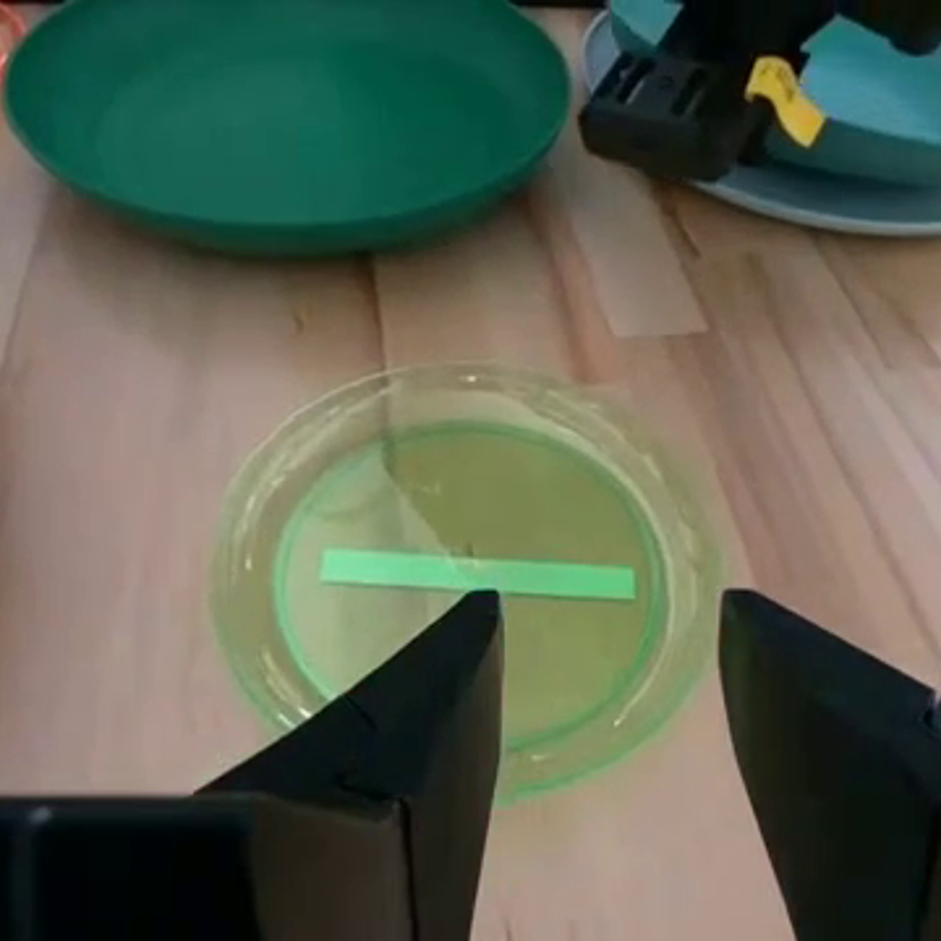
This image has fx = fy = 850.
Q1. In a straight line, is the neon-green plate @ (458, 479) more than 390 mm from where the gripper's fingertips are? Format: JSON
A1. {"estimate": false}

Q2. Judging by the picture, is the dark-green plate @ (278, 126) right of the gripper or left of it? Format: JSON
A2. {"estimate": "left"}

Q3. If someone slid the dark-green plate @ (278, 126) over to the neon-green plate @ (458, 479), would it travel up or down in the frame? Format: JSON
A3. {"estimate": "down"}

